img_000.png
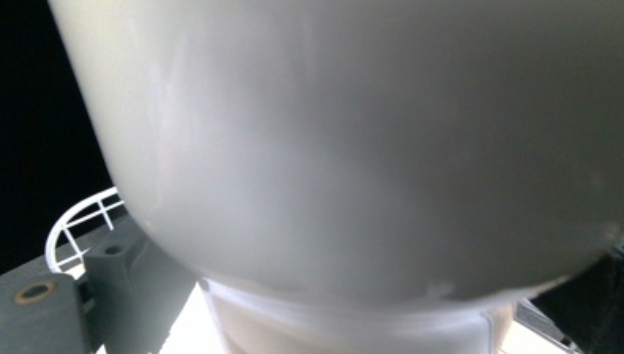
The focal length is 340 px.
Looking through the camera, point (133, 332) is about 3 inches away.
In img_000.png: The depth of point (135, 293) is 3 inches.
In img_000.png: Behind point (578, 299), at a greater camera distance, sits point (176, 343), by 5 inches.
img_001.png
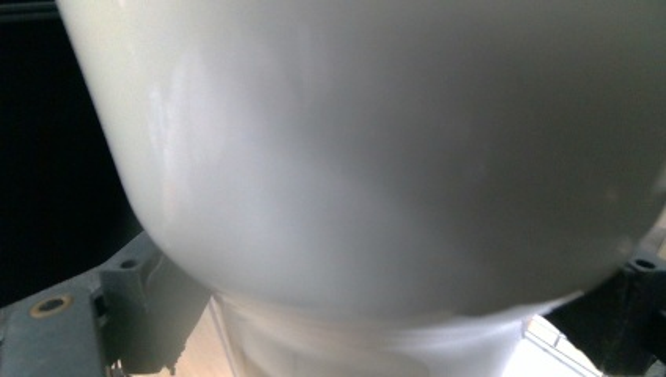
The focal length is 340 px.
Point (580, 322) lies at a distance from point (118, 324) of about 4 inches.
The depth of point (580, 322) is 3 inches.
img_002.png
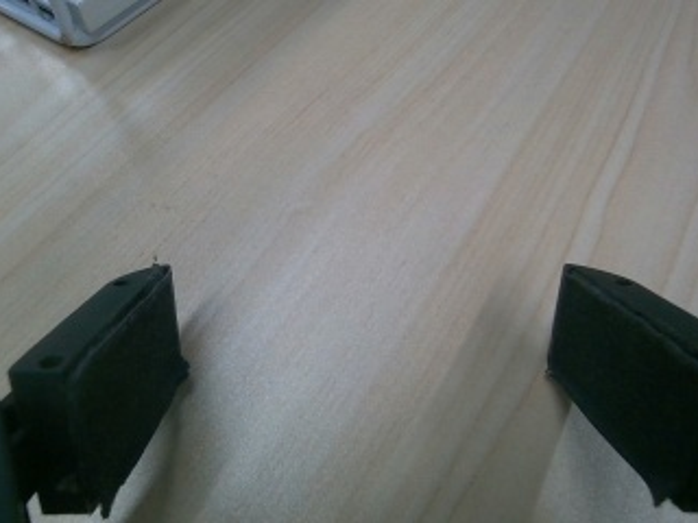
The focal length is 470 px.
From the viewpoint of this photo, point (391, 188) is 6 inches away.
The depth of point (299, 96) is 7 inches.
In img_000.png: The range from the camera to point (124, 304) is 3 inches.
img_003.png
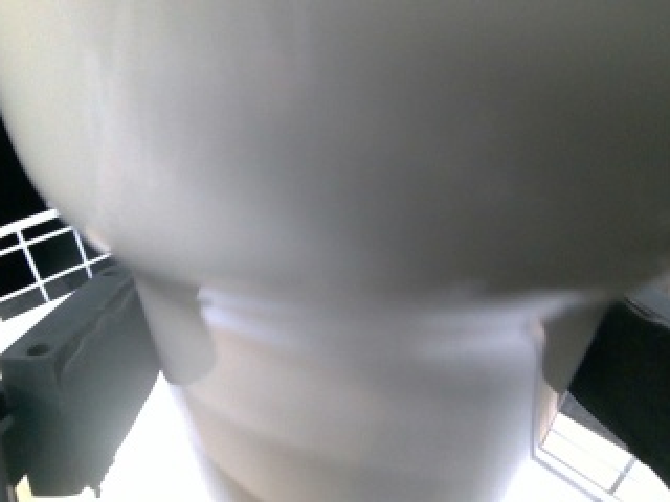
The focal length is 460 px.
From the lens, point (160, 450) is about 16 inches away.
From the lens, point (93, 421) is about 3 inches away.
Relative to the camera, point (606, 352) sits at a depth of 3 inches.
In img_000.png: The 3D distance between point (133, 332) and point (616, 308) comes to 4 inches.
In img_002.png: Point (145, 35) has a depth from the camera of 8 inches.
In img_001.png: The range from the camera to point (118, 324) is 3 inches.
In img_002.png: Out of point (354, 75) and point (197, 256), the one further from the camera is point (354, 75).
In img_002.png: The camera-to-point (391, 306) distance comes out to 6 inches.
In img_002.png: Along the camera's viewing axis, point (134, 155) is 7 inches out.
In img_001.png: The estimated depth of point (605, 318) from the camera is 3 inches.
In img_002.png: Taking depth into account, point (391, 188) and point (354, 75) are 2 inches apart.
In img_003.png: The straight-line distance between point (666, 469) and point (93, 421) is 4 inches.
